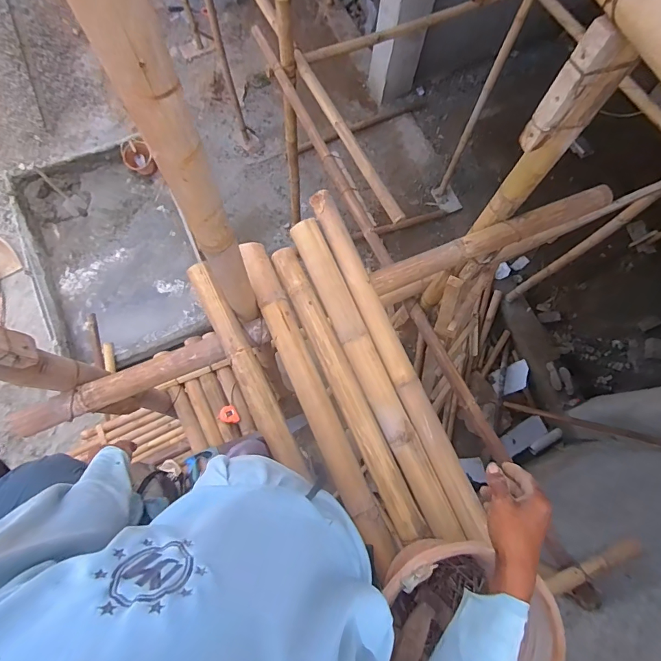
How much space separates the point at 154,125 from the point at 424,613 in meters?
0.81

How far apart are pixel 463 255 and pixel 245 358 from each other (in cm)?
57.3

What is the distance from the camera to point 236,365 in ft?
2.90

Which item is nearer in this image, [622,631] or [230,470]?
[230,470]

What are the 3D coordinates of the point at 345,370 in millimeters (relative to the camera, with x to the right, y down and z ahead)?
(34, 87, 886)

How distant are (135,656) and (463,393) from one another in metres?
1.56

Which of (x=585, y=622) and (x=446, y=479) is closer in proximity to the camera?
(x=446, y=479)

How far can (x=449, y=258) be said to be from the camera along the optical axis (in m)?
1.01

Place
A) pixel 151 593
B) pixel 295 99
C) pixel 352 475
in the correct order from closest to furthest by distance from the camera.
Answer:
pixel 151 593 < pixel 352 475 < pixel 295 99

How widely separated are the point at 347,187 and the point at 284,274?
1078mm

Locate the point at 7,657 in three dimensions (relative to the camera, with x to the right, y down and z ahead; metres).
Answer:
(-0.147, 0.148, 0.183)

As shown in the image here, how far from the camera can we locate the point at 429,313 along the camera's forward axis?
1.70m

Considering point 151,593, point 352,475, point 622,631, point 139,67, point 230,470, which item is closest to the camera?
point 151,593

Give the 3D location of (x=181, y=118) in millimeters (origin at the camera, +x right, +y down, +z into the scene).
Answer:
(-146, -207, 407)

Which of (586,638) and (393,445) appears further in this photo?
(586,638)

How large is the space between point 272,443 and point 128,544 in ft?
1.91

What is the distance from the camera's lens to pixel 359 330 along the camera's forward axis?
88.5cm

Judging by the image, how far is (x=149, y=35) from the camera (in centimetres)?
32.7

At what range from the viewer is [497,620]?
17.10 inches

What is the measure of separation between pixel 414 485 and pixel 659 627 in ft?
3.62

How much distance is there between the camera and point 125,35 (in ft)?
1.03

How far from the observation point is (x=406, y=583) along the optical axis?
604mm

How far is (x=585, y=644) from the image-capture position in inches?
51.51
